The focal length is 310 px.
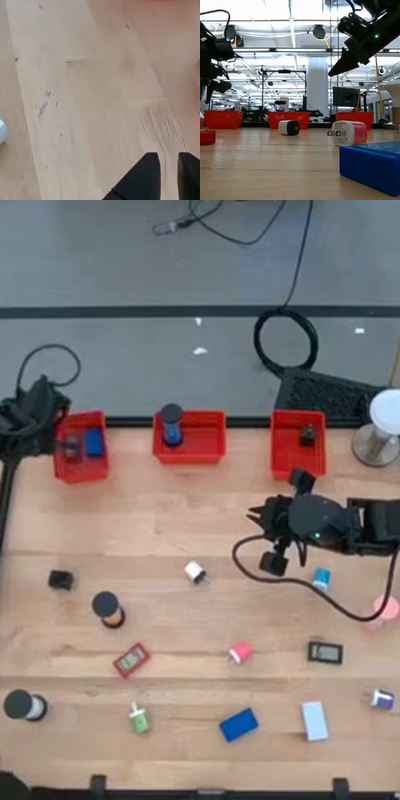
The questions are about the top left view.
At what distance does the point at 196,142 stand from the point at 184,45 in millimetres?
138

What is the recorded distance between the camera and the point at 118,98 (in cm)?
30.4

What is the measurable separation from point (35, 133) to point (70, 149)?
33mm

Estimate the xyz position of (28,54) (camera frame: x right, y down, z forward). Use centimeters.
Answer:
(-6.9, -4.4, 31.8)

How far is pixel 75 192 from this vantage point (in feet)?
0.788

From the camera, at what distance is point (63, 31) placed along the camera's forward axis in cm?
34.8

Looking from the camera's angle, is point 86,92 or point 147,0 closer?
point 86,92

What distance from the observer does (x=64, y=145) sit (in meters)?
0.264

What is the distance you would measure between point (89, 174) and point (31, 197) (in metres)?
0.047

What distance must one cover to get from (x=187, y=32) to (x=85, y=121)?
195 mm

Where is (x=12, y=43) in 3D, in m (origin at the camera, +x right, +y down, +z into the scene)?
(-0.085, -0.056, 0.324)

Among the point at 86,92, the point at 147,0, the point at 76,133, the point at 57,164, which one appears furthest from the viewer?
the point at 147,0

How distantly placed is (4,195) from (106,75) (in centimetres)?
15.0

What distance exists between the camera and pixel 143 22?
384mm

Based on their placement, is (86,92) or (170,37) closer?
(86,92)

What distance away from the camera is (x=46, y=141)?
26.4 centimetres

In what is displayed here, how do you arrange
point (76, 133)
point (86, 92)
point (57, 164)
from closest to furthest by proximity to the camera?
point (57, 164) → point (76, 133) → point (86, 92)

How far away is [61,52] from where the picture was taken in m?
0.328

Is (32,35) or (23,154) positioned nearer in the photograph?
(23,154)

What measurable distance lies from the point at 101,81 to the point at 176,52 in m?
0.109

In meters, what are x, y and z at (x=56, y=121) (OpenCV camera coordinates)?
(-0.037, 0.019, 0.276)

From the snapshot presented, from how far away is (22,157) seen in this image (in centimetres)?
25.1

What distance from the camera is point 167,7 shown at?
1.357 ft
